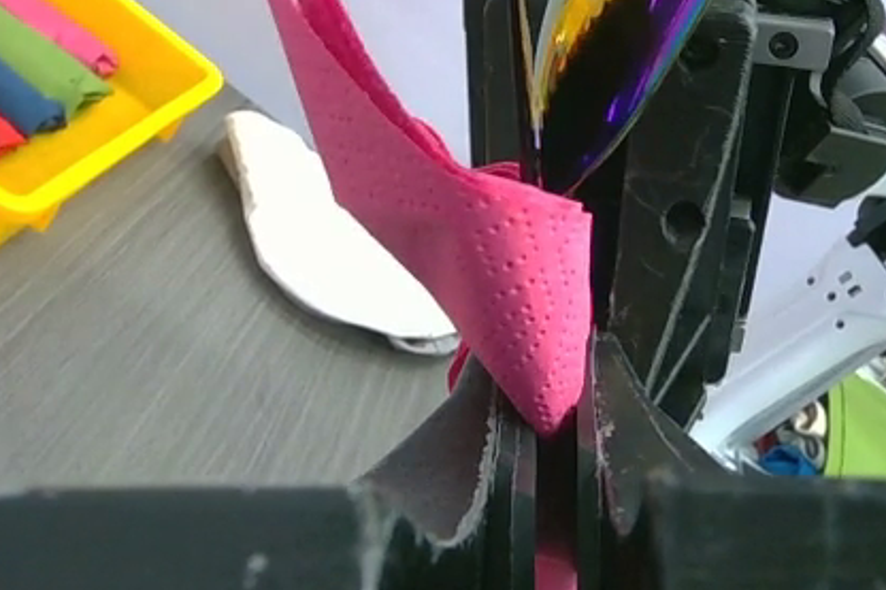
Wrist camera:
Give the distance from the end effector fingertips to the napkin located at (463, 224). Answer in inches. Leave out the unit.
2.3
